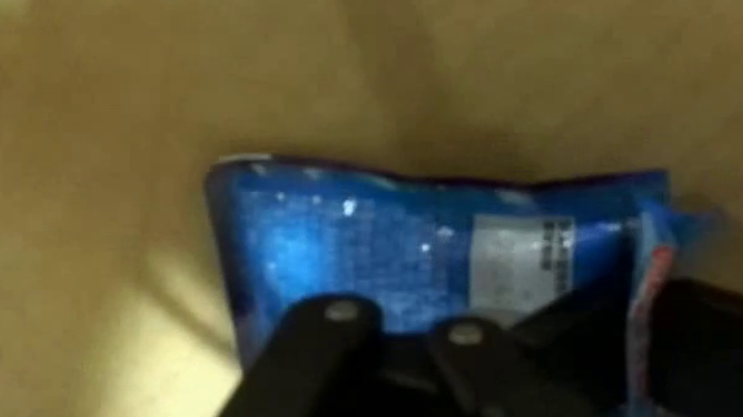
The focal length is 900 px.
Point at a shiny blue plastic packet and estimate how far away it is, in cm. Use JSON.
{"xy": [439, 246], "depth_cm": 14.7}
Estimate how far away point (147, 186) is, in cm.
18.2
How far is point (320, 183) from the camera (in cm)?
15.1
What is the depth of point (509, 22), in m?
0.15
